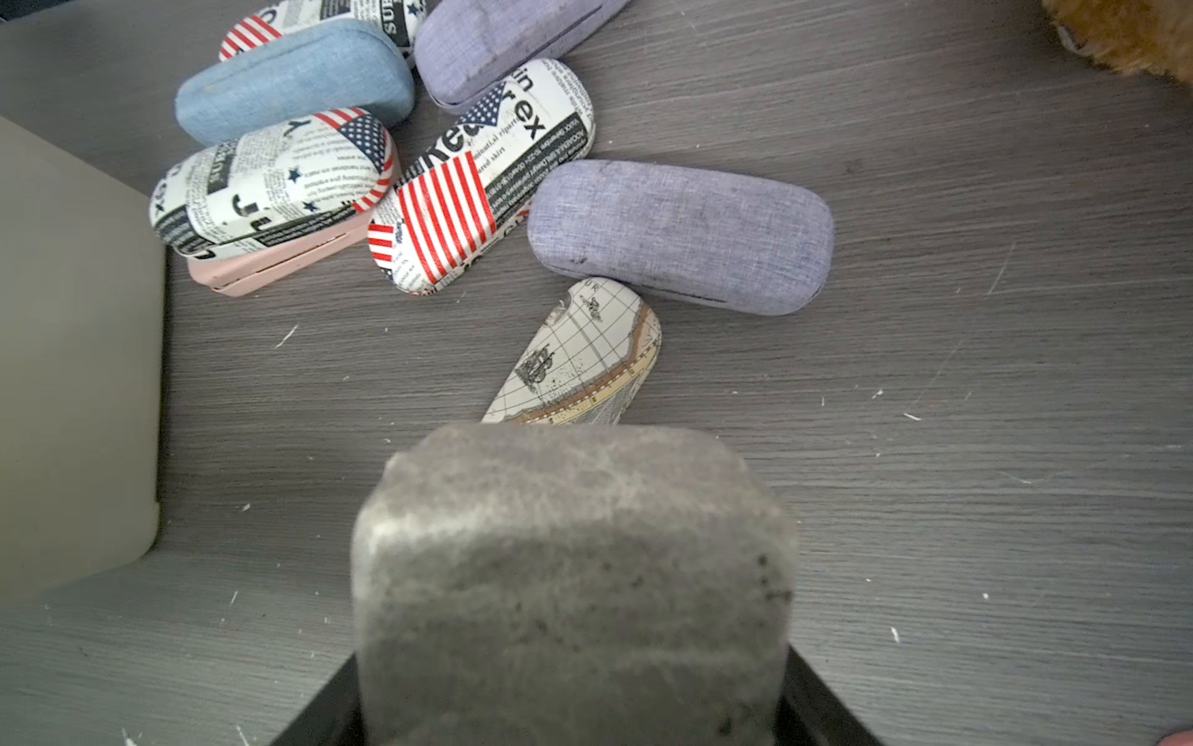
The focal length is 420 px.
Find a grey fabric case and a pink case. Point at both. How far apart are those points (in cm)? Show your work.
Grey fabric case: pixel (718, 239), depth ≈ 20.3 cm
Pink case: pixel (233, 275), depth ≈ 28.8 cm
Difference in the image plane ≈ 30.5 cm
Depth difference = 28.8 - 20.3 = 8.5 cm
Distance = √(difference in the image plane² + depth difference²) = √(30.5² + 8.5²) = 31.7 cm
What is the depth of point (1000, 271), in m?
0.21
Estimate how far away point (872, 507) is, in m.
0.21
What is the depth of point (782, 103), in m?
0.24
